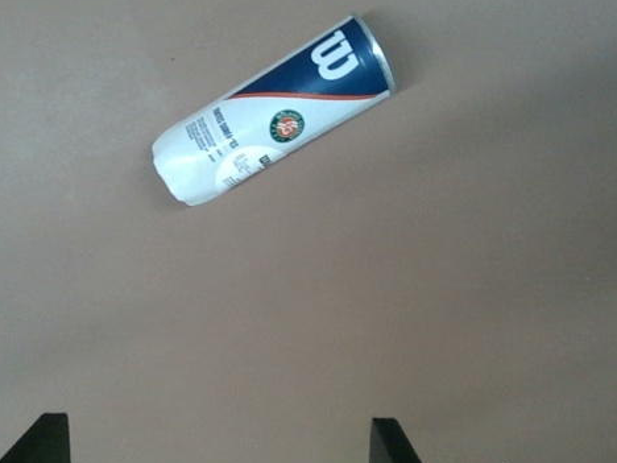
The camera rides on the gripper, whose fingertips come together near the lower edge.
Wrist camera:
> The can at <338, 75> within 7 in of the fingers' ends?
No
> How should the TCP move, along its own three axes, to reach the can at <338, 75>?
3.1 in to the right; 7.2 in up; 10.3 in forward
